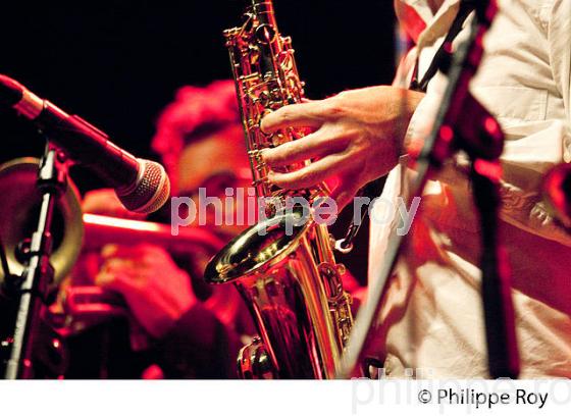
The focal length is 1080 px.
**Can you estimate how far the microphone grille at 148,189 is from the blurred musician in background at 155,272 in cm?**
Looks like 87 centimeters.

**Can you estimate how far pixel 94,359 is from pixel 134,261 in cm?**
Looks like 20 centimeters.

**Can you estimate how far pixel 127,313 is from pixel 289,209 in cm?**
Looks like 79 centimeters.

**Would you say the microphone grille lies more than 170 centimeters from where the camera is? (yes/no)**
No.

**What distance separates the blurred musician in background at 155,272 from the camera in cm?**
It's roughly 189 centimeters from the lens.

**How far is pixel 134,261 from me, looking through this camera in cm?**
Pixel 134,261 sits about 192 centimeters away.

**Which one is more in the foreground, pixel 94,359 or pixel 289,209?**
Pixel 289,209 is closest.

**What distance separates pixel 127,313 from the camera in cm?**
Roughly 188 centimeters.

